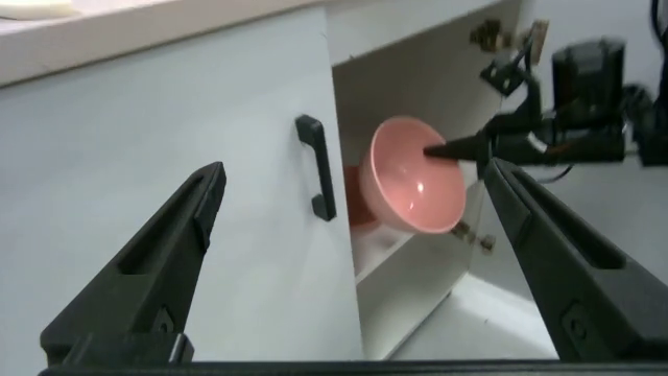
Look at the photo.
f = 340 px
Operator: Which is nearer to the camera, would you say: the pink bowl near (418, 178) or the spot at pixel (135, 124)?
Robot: spot at pixel (135, 124)
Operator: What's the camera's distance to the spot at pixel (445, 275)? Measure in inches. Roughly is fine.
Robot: 32
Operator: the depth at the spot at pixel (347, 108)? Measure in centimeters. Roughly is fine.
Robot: 85
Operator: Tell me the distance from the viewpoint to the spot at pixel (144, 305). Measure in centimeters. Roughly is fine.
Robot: 7
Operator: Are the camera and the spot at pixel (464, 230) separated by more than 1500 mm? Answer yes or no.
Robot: No
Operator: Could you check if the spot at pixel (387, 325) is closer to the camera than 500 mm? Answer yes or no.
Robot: No
